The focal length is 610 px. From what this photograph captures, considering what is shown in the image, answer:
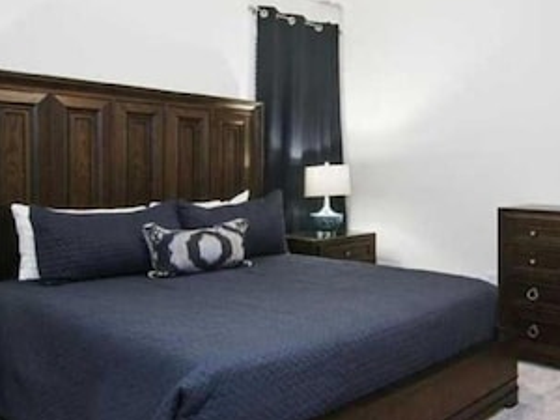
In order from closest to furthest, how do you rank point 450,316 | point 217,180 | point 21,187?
point 450,316 < point 21,187 < point 217,180

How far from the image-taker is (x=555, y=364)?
343cm

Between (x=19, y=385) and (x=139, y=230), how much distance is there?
939mm

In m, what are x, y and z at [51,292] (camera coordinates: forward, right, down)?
(2.74, -0.98, 0.35)

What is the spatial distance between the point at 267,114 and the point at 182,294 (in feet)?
7.17

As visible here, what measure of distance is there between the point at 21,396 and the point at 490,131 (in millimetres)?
3243

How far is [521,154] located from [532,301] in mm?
1058

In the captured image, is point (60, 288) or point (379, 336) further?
point (60, 288)

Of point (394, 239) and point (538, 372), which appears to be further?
point (394, 239)

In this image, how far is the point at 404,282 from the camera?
2.83 meters

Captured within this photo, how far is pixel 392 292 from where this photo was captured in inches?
105

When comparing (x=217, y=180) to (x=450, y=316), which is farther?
(x=217, y=180)

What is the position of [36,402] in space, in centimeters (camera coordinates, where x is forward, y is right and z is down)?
(238, -89, 71)

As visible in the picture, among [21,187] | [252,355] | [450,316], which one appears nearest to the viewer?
[252,355]

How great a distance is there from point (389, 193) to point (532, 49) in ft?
5.10

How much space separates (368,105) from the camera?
4975mm

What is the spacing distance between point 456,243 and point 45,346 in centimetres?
300

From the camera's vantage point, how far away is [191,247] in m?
3.11

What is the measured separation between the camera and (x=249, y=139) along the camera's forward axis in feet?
14.2

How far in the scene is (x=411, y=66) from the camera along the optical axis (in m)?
4.62

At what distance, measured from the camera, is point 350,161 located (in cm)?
515

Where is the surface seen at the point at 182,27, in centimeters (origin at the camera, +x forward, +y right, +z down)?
(408, -65, -123)

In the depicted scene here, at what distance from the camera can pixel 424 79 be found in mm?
4535
